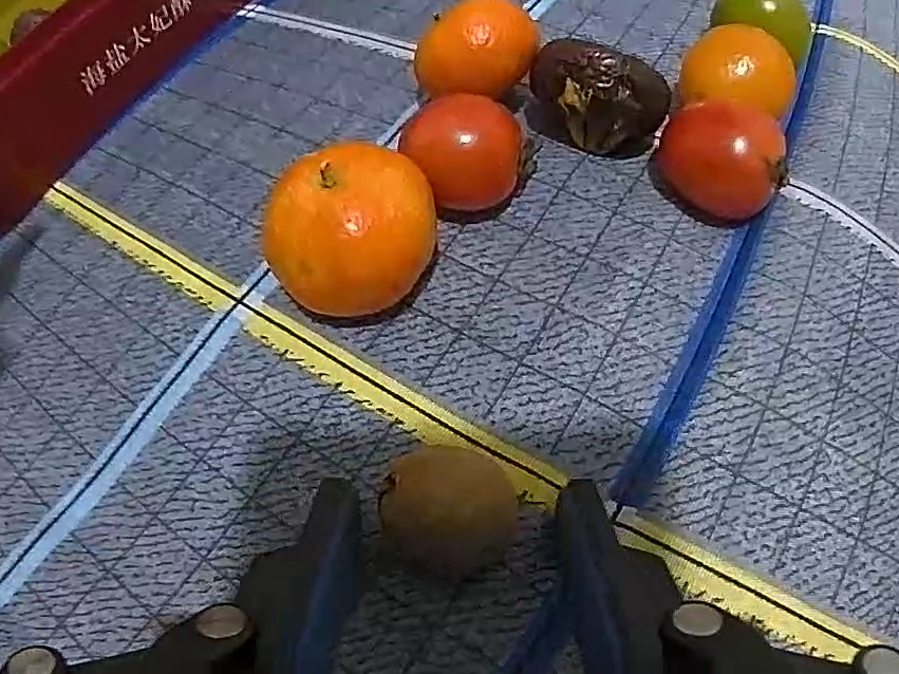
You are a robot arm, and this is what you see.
Question: Estimate the camera's range to the kiwi at (445, 501). I need it in millimetres. No need to be exact.
Answer: About 107 millimeters.

Question: What's the camera depth reading for the green tomato at (755, 0)? I need it in millimetres. No need to be exact.
Answer: About 174 millimeters.

Question: Would you mind estimating how wide the kiwi at (445, 501) is? I need it in millimetres. No need to be exact.
Answer: About 24 millimeters.

